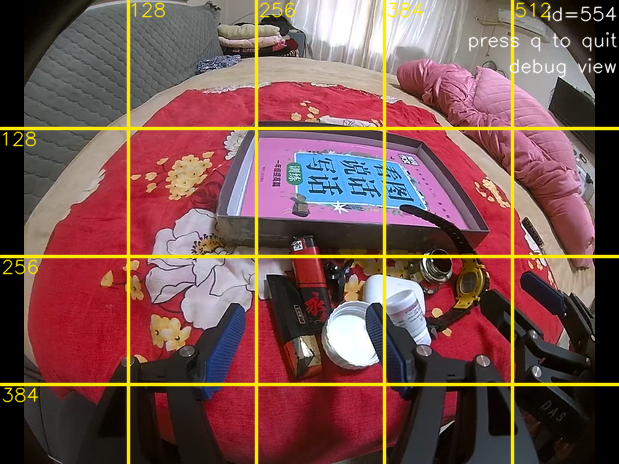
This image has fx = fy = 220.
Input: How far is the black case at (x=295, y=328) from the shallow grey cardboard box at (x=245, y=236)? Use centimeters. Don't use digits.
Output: nine centimetres
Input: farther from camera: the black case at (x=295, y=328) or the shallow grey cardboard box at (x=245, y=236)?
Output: the shallow grey cardboard box
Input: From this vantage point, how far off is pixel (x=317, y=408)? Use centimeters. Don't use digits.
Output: twelve centimetres
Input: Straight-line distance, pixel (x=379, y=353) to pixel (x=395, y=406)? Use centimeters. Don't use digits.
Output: eight centimetres
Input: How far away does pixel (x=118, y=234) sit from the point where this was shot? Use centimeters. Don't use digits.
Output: eighteen centimetres
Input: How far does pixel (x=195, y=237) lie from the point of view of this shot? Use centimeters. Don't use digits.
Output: eighteen centimetres
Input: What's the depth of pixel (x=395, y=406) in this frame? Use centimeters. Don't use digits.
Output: twelve centimetres
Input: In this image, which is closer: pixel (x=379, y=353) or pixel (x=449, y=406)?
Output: pixel (x=379, y=353)
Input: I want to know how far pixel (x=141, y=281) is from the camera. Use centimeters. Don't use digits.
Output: fourteen centimetres
